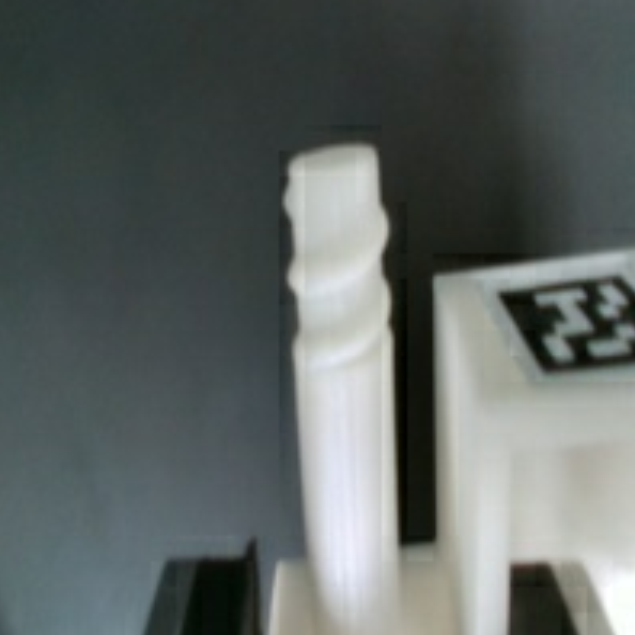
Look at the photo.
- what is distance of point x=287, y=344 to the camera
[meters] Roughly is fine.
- Somewhere near 0.13 meters.
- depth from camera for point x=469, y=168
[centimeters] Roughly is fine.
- Estimated at 12 centimeters.
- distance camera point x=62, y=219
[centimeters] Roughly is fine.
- Somewhere near 13 centimeters.
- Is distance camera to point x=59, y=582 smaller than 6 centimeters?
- no
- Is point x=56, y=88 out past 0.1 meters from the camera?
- yes
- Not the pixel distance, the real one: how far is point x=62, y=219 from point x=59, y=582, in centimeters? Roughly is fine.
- About 6 centimeters apart.
